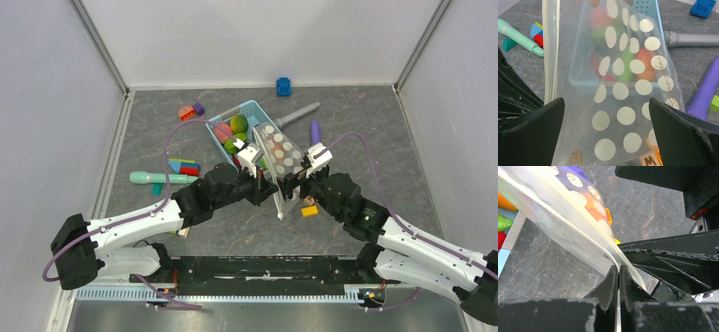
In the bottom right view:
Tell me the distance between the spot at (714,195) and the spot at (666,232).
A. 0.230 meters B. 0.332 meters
B
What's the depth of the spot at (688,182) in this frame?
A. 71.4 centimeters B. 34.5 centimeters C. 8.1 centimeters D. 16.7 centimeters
D
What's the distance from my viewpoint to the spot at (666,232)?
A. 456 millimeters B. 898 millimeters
A
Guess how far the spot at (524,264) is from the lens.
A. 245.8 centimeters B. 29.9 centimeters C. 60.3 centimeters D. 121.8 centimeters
B
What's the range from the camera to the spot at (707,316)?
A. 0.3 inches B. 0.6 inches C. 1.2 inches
C
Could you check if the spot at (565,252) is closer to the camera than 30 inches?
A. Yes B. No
A
